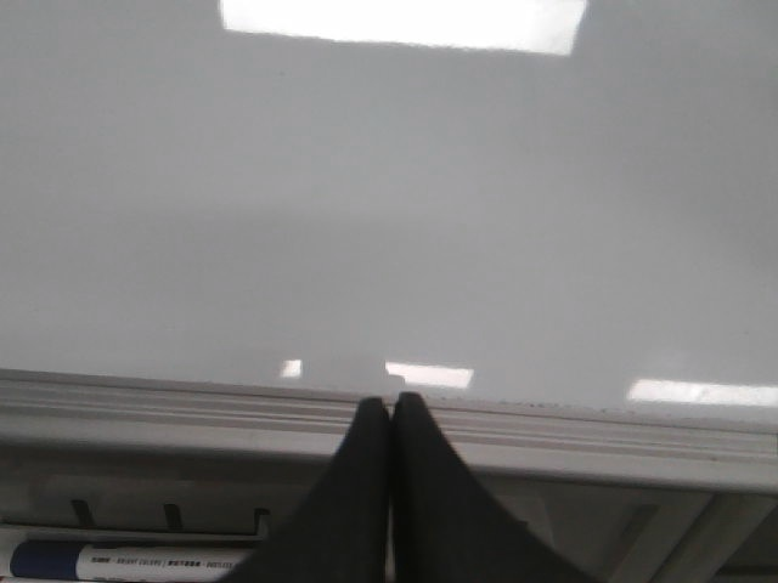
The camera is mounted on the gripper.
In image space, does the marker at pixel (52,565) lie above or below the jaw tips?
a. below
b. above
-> a.
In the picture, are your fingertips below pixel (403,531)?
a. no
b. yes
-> a.
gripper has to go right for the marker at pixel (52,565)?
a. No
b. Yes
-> a.
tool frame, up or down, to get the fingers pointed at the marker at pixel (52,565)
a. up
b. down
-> b.
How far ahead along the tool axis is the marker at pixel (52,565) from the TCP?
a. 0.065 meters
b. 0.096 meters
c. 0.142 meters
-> b.
